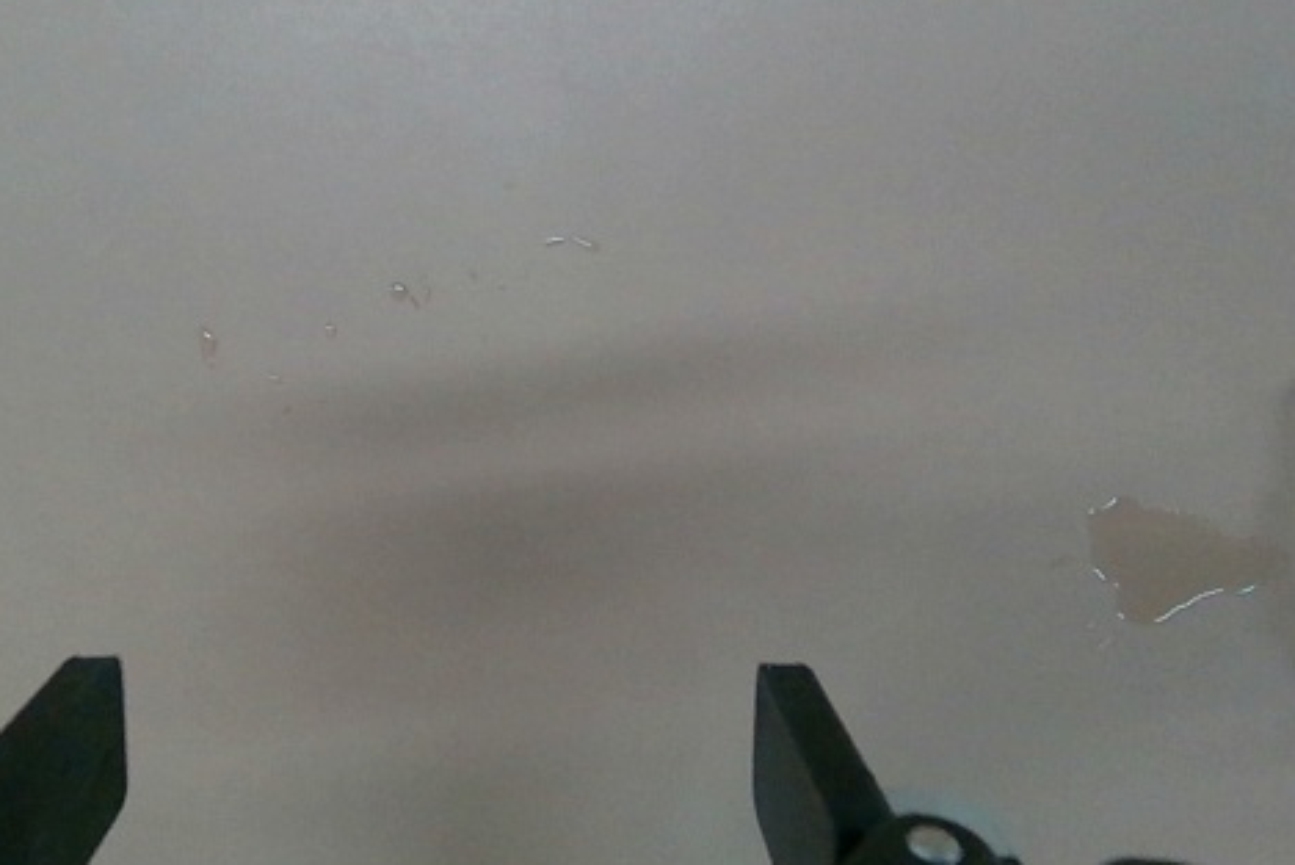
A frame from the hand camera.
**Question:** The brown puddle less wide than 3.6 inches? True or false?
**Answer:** True.

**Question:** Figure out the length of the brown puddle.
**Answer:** Approximately 3.4 inches.

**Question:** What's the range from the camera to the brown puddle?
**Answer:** Approximately 21.7 inches.

